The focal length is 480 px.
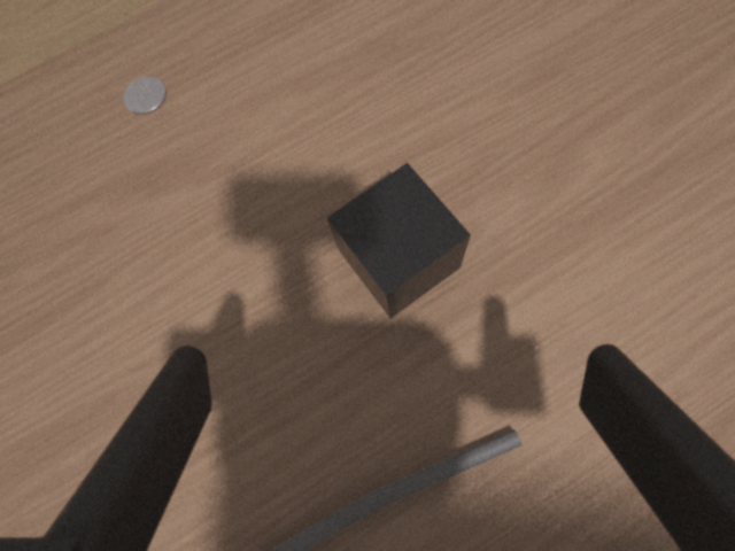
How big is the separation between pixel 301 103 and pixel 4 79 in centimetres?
137.3

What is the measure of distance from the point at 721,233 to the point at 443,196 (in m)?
0.109

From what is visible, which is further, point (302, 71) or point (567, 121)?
point (302, 71)

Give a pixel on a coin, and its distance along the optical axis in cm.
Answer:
(145, 95), 23.0 cm

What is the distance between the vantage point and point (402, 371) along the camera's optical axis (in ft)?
0.597

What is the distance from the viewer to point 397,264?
0.158m

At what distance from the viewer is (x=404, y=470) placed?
0.563ft

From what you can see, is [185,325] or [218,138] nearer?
[185,325]

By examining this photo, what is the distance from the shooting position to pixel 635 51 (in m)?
0.216

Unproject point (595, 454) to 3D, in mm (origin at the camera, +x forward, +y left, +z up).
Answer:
(168, -80, -62)

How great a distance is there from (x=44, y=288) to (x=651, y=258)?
0.250 meters

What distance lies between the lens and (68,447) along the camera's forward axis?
0.184 m

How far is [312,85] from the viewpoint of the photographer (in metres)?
0.226

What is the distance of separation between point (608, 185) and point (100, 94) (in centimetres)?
23.8

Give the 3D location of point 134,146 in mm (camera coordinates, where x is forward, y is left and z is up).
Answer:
(224, 108, 60)

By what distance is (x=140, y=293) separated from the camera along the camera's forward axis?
20.1cm

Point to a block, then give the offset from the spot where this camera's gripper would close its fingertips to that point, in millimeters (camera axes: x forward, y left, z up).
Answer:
(400, 239), offset (47, -4, 36)

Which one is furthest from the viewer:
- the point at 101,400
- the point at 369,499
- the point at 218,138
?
the point at 218,138

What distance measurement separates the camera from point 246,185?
21.2 centimetres
